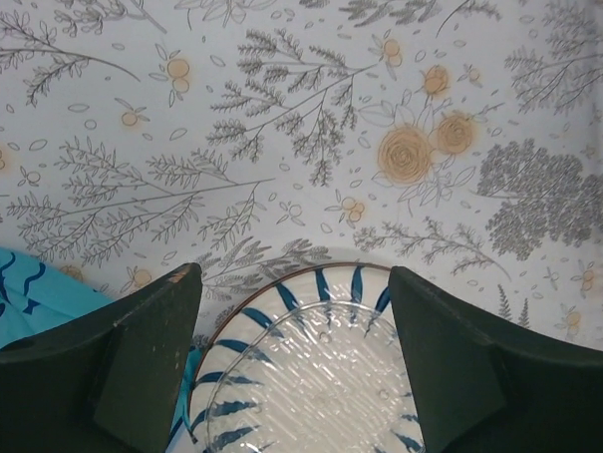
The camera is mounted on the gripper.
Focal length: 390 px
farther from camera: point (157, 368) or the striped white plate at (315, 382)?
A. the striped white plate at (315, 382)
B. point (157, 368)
A
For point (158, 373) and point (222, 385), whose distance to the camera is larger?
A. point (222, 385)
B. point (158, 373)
A
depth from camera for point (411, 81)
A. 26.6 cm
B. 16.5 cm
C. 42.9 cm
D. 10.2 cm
A
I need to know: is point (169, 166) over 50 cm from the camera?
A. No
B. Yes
A
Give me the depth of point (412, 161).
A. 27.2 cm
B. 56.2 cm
A
